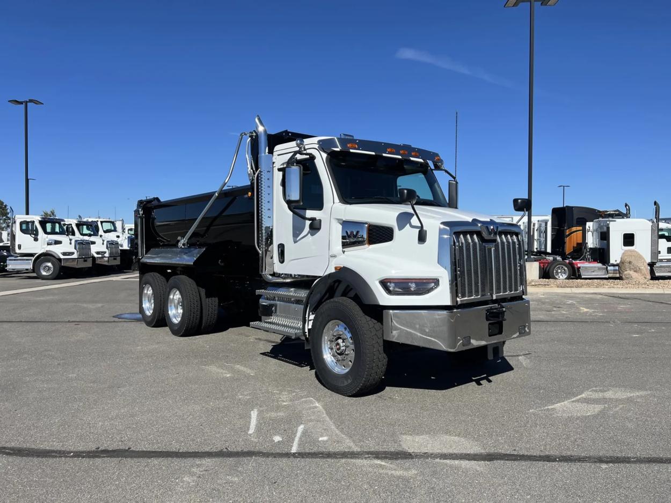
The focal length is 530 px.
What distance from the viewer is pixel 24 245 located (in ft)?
76.0

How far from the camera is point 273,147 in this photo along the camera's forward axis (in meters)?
7.08

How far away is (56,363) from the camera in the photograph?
676 cm

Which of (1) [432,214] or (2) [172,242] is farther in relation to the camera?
(2) [172,242]

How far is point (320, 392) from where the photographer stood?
5.46m

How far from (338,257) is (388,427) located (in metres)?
1.96

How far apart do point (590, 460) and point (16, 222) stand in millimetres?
24941

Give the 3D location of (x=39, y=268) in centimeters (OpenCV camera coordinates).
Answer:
(-1253, 74, 2261)

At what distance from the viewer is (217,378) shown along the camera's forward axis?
605 centimetres

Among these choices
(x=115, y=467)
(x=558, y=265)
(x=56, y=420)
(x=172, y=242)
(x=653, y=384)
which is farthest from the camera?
(x=558, y=265)

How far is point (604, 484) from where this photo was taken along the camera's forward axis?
3379 mm

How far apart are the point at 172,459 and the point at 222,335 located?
16.5ft

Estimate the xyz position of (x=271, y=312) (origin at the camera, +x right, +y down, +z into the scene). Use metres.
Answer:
(-0.80, 0.77, 6.72)

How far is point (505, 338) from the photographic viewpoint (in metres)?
5.33

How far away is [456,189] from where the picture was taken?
275 inches

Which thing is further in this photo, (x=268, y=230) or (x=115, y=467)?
(x=268, y=230)

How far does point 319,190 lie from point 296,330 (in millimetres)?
1625

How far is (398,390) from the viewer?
556 centimetres

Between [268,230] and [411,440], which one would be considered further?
[268,230]

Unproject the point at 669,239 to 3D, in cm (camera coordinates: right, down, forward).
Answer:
(1458, -53, 2327)

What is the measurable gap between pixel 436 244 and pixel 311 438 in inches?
80.8

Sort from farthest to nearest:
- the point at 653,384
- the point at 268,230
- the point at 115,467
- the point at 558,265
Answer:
the point at 558,265 > the point at 268,230 > the point at 653,384 > the point at 115,467

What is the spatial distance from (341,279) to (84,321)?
7.10 metres
